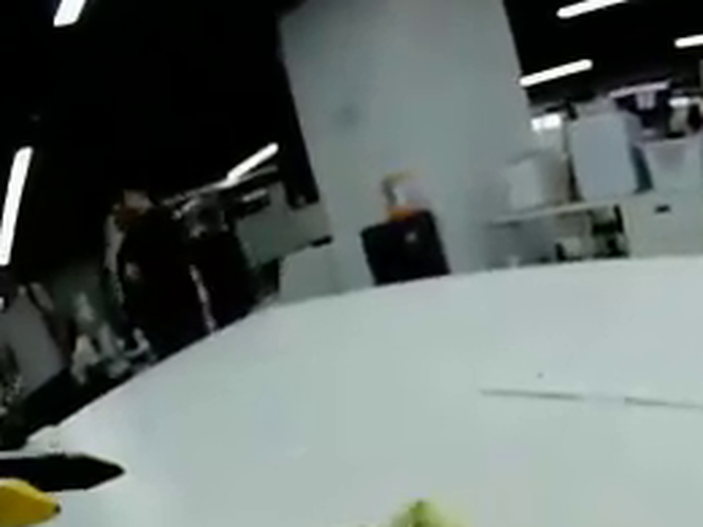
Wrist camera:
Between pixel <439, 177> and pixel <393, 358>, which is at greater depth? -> That's pixel <439, 177>.
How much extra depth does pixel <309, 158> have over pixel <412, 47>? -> Pixel <309, 158> is 2.1 feet farther back.
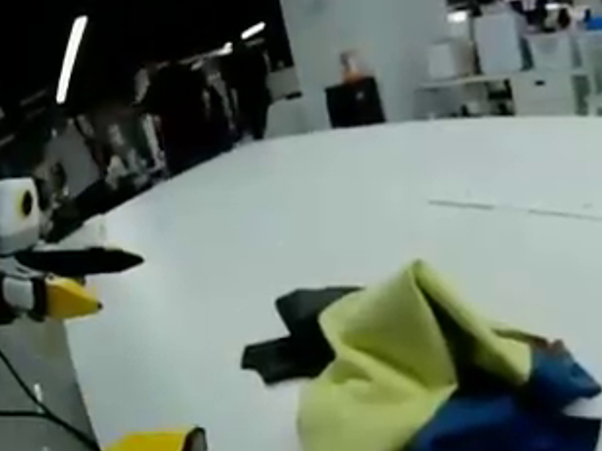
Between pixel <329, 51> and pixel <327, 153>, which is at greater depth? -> That's pixel <329, 51>.
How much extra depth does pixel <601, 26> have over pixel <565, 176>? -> Pixel <601, 26> is 4.3 feet farther back.
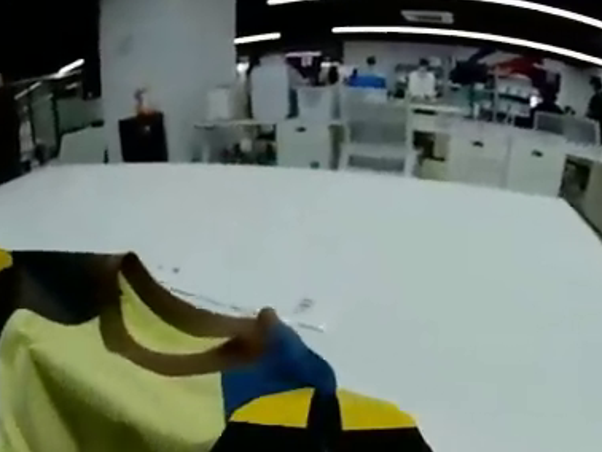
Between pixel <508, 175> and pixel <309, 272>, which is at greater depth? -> That's pixel <508, 175>.
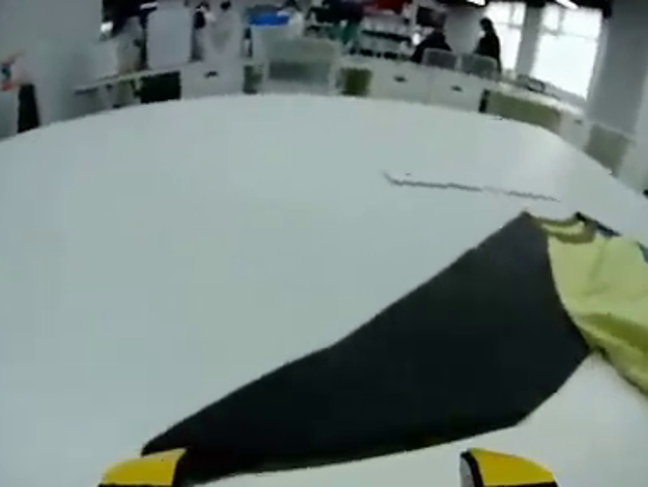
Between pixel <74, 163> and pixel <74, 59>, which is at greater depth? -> That's pixel <74, 59>.
